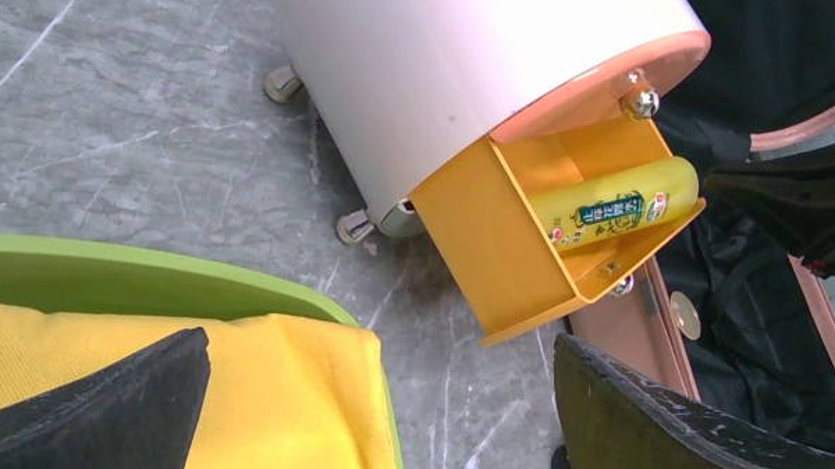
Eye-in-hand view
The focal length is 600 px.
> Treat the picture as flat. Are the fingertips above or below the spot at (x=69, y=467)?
above
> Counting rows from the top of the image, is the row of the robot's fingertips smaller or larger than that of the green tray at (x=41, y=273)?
larger
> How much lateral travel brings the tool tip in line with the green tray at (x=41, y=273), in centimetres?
left by 14.8 centimetres
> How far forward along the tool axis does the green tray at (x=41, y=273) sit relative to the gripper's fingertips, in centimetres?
7.8 centimetres
